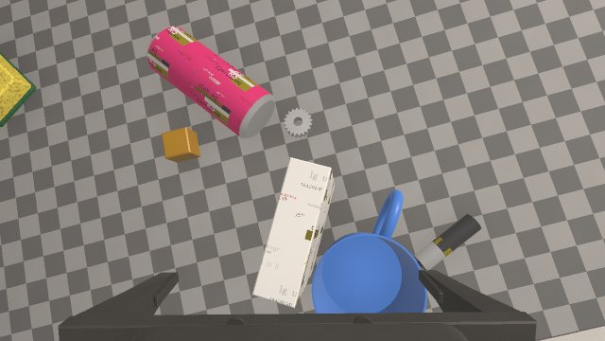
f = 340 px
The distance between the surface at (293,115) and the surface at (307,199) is 16 cm.
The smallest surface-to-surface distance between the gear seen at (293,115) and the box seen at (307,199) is 4 cm.
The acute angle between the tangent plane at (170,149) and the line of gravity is 90 deg.
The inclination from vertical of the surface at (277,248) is 90 deg.
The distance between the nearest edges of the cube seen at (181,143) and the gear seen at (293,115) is 10 cm.
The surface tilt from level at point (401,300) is 88 deg.
